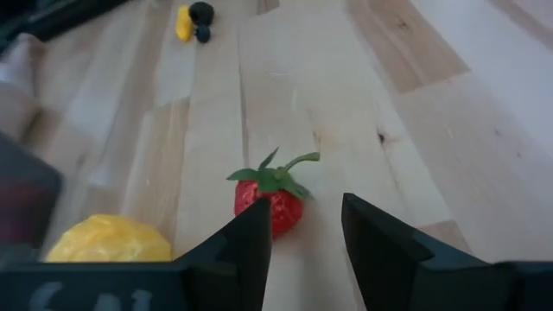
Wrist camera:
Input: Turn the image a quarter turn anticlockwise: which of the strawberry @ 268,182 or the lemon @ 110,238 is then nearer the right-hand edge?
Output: the lemon
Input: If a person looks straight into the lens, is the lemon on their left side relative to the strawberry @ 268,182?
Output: no
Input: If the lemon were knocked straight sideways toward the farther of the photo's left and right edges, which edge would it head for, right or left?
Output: right
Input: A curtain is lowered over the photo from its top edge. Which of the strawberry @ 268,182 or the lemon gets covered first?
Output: the strawberry
